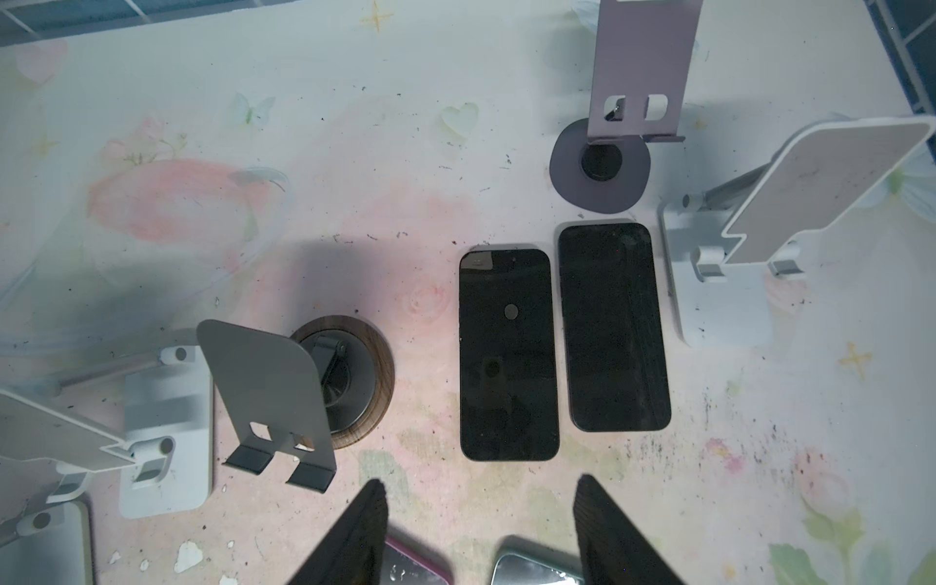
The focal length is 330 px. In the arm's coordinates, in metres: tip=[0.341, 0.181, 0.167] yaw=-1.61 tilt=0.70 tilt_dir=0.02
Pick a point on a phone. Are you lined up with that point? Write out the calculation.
Phone: at (505, 279)
Spot straight below the gripper: (484, 429)
Offset right in the picture ~ 0.017 m
Offset up in the picture ~ 0.106 m
Picture right, in the arm's axes = (cos(yaw), sin(yaw)) = (cos(-1.61), sin(-1.61)) = (-0.039, -0.999)
Picture up, in the arm's axes = (-sin(yaw), cos(yaw)) = (0.999, -0.039)
Move = offset right * picture right + offset up * picture up = 0.017 * (-0.039, -0.999) + 0.106 * (0.999, -0.039) = (0.105, -0.021) m
New position = tip + move = (0.341, 0.181) + (0.105, -0.021) = (0.446, 0.160) m
Distance to move = sqrt(0.105**2 + (-0.021)**2) = 0.107 m
Lined up (within 0.02 m)? 0.107 >= 0.02, so no
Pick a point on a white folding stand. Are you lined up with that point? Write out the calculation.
White folding stand: at (732, 228)
Spot straight below the gripper: (484, 429)
Offset right in the picture ~ 0.153 m
Offset up in the picture ~ 0.116 m
Picture right, in the arm's axes = (cos(yaw), sin(yaw)) = (cos(-1.61), sin(-1.61)) = (-0.039, -0.999)
Picture up, in the arm's axes = (-sin(yaw), cos(yaw)) = (0.999, -0.039)
Move = offset right * picture right + offset up * picture up = 0.153 * (-0.039, -0.999) + 0.116 * (0.999, -0.039) = (0.110, -0.157) m
New position = tip + move = (0.341, 0.181) + (0.110, -0.157) = (0.451, 0.024) m
Distance to move = sqrt(0.110**2 + (-0.157)**2) = 0.192 m
Lined up (within 0.02 m)? 0.192 >= 0.02, so no
